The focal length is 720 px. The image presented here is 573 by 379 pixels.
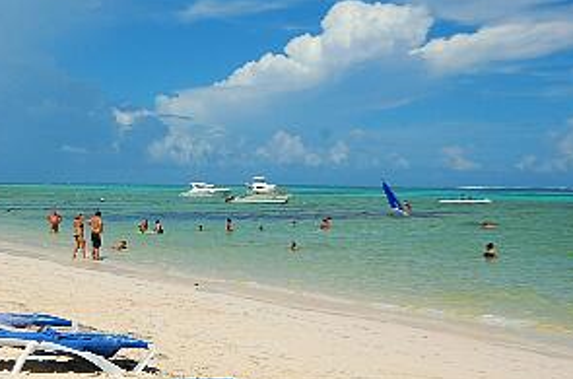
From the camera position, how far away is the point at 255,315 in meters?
12.2

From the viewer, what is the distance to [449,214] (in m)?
59.8

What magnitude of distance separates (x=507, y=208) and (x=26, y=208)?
1867 inches

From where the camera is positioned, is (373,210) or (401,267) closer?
(401,267)

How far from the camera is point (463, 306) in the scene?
1472cm

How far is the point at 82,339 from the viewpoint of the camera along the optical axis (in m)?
7.36

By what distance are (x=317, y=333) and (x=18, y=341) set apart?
5074mm

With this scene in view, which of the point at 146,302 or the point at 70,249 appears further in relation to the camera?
the point at 70,249

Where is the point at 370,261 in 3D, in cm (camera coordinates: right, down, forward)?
(246, 222, 2266)

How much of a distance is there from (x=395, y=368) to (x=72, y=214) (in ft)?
145

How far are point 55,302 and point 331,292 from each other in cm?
622

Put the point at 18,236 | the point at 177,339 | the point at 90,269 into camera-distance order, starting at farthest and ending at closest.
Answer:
the point at 18,236 > the point at 90,269 > the point at 177,339

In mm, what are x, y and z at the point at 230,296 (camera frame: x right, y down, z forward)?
(-1172, 2201, 14734)

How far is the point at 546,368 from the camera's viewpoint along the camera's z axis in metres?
9.60

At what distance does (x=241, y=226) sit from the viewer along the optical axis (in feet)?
132

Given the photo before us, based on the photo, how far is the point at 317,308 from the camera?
1384 cm

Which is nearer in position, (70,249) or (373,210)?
(70,249)

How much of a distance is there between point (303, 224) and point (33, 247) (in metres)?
20.6

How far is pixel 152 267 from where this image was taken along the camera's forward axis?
66.2 ft

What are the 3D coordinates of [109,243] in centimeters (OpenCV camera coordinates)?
(-712, 220, 2828)

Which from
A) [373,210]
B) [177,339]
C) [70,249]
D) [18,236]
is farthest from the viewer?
[373,210]

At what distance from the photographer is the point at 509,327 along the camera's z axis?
12.8 m

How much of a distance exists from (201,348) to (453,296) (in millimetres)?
7969
